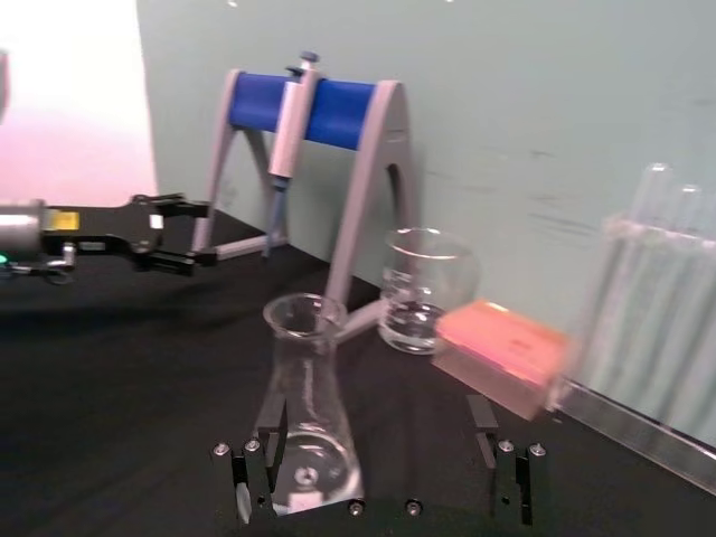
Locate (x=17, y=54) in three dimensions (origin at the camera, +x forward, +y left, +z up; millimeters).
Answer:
(856, 661, 420)

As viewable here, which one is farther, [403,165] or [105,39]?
[105,39]

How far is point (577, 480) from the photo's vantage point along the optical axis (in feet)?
1.113

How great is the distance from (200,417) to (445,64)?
0.428 m

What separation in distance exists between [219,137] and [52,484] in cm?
45.3

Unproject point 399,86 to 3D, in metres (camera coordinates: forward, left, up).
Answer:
(0.427, -0.044, 0.177)

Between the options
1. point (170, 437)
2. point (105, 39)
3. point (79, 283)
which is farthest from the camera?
point (105, 39)

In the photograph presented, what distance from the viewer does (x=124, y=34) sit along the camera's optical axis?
954 mm

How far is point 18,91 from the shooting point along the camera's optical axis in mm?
877

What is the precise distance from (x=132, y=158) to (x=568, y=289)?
1014mm

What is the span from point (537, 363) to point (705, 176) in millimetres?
198

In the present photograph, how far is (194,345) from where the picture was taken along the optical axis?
0.460 m

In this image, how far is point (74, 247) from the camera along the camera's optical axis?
1.277 feet

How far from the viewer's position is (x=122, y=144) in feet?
3.383

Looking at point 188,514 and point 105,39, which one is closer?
point 188,514

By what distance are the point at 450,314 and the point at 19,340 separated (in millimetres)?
442

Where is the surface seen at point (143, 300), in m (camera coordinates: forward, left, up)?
(0.539, 0.260, -0.039)

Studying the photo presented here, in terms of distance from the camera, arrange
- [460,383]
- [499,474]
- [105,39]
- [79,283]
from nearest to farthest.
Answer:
1. [499,474]
2. [460,383]
3. [79,283]
4. [105,39]

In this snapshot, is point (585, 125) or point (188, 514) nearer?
point (188, 514)

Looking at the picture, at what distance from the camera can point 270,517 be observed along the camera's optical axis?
119mm

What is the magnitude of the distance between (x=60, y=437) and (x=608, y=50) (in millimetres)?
540

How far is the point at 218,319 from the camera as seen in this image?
511 millimetres

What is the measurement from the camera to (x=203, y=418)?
0.365 metres
